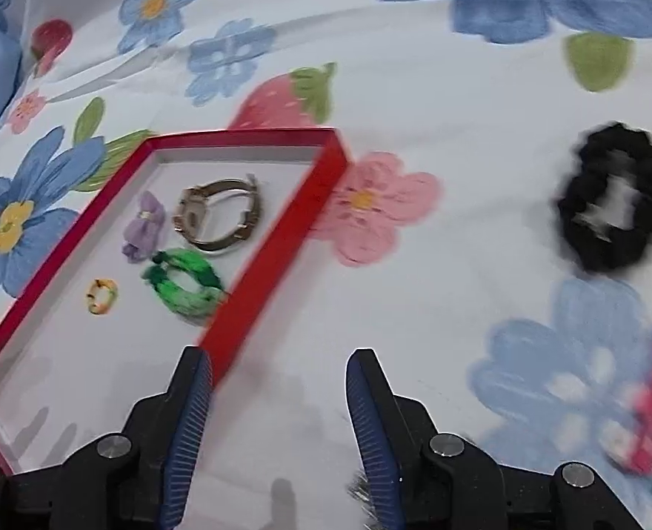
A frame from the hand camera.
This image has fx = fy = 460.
Which is at less depth: the spot at 484,159 or the spot at 246,41? -> The spot at 484,159.
Which is at less depth: the spot at 107,336 or the spot at 367,342? -> The spot at 367,342.
Depth of the spot at 90,93 from the viewer? -> About 49.6 cm.
depth of the spot at 122,58 -> About 48.5 cm.
